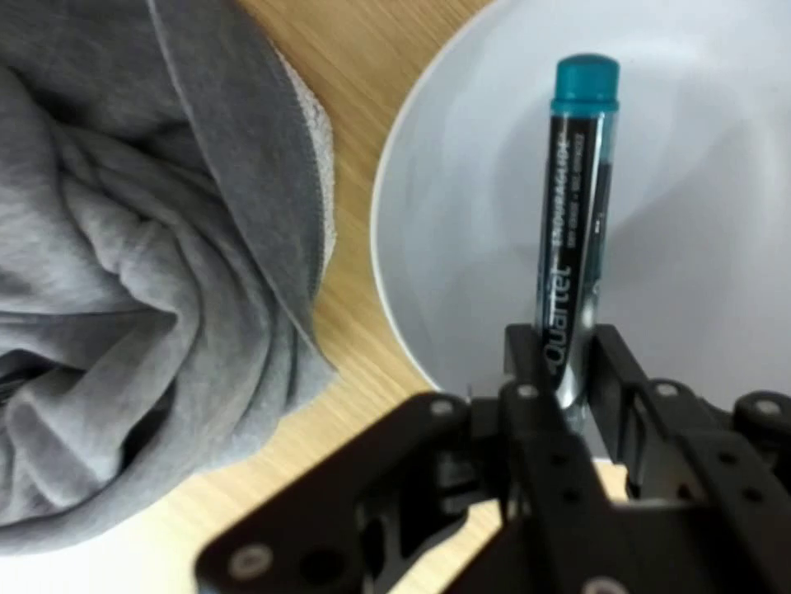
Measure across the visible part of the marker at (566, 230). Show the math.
Real size ~ 1.6 cm
Opposite edges: (541, 228), (605, 234)
Size in pixels = sqrt((605 - 541)**2 + (234 - 228)**2) = 64 px
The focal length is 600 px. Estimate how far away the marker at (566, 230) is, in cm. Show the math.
Depth = focal length * real size / size in pixels = 600 * 1.6 / 64 = 15.0 cm
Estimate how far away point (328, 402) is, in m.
0.297
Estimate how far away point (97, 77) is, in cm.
22.3
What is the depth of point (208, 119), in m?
0.194
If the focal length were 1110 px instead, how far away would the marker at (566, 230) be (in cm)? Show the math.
Depth = focal length * real size / size in pixels = 1110 * 1.6 / 64 = 27.8 cm
